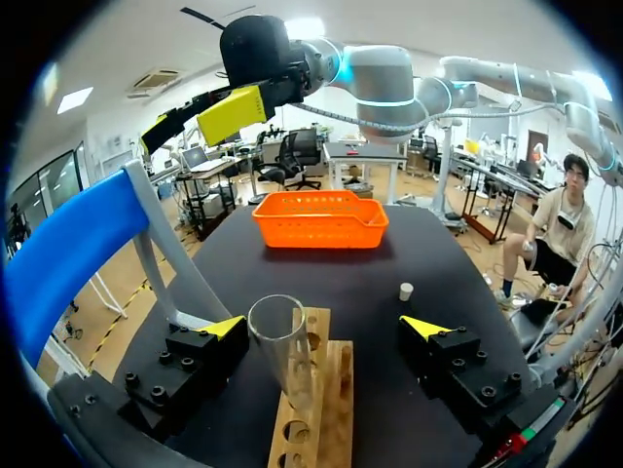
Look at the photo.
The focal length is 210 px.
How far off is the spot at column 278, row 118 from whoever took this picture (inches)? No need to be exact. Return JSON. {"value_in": 173}
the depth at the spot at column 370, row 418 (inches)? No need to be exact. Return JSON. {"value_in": 7}
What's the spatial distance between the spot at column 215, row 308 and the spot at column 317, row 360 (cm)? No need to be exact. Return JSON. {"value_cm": 15}
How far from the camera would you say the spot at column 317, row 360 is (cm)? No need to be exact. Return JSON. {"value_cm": 17}
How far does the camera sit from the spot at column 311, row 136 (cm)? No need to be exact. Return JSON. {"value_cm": 294}
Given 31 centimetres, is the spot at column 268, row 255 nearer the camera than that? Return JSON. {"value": false}
